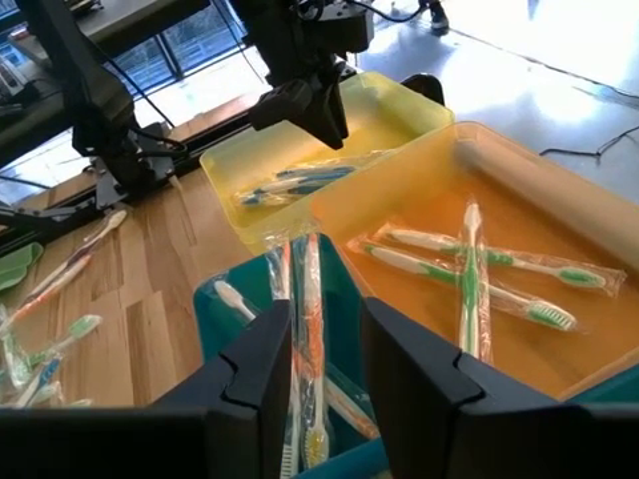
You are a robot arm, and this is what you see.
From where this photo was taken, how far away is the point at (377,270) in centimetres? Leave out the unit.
41
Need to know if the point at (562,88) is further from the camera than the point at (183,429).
Yes.
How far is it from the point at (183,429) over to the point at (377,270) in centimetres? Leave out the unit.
38
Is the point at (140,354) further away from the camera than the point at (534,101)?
No.
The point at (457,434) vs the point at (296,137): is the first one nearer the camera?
Yes.
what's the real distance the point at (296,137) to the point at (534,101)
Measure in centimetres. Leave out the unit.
179
